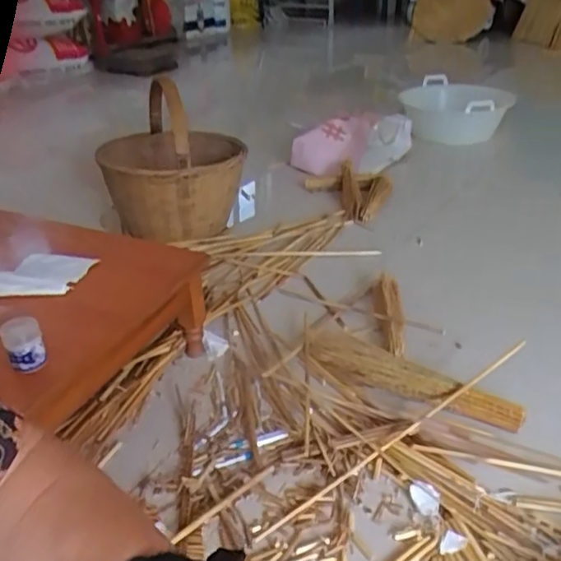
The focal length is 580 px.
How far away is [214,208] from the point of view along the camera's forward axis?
136.3 cm

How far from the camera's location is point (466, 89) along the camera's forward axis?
5.224 feet

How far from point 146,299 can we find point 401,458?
486 millimetres

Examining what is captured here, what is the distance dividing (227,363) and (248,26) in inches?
77.94

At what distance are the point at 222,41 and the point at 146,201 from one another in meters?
1.67

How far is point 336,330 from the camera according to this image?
1.17 m

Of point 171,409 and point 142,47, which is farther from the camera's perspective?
point 142,47

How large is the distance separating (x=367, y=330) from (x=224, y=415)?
12.96 inches

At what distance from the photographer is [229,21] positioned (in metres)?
2.63

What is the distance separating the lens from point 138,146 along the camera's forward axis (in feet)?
4.57

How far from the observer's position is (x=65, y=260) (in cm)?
101.8

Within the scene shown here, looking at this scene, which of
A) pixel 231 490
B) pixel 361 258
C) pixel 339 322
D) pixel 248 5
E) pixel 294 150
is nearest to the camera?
pixel 231 490

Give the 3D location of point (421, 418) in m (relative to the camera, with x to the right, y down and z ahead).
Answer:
(0.239, 0.234, 0.976)

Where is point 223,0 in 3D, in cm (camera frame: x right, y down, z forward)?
(-26.3, -128.9, 264.7)

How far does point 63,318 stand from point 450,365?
2.391 feet

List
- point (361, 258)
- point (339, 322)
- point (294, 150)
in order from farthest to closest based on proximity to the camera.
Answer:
point (294, 150) → point (361, 258) → point (339, 322)

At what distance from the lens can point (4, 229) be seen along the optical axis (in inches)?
42.11

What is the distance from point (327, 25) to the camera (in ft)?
6.77

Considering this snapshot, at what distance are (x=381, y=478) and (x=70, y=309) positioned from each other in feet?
1.83

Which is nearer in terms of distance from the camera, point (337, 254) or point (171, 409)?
point (171, 409)

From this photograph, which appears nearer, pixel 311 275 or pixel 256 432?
pixel 256 432

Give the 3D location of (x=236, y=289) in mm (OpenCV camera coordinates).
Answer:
(-96, 19, 1258)

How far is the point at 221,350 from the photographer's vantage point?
111.6 cm
